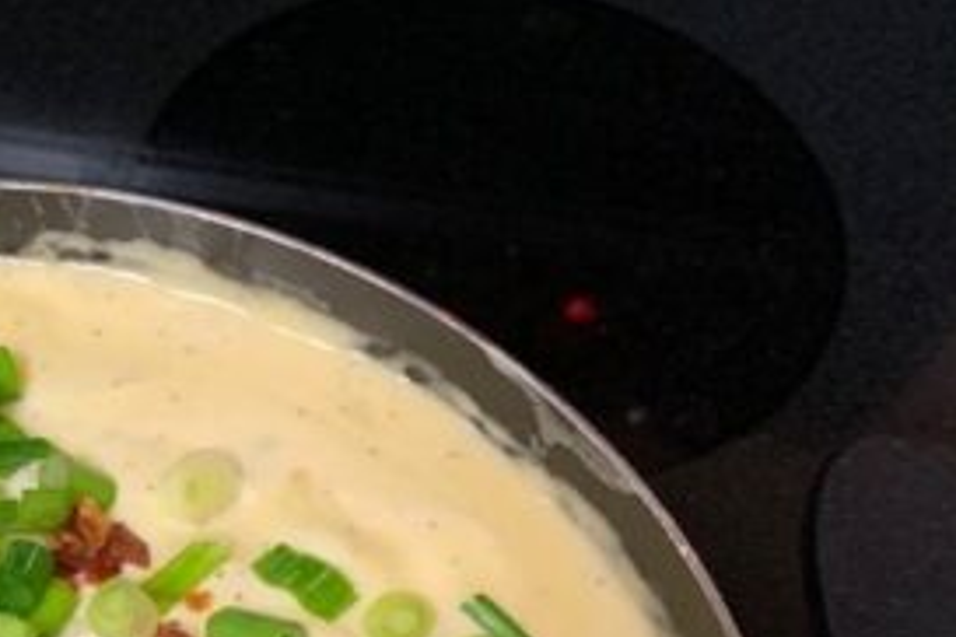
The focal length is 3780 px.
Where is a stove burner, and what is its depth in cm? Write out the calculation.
Position in the image: (537, 194)
Endpoints: (215, 54), (831, 320)
Size in the image = √((831 − 215)² + (320 − 54)²) = 671 px
True size ≈ 14.3 cm
Depth = focal length × true size / size in the image = 3780 × 14.3 / 671 = 80.6 cm
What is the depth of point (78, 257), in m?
0.78
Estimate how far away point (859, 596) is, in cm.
70.2
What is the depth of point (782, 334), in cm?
77.5
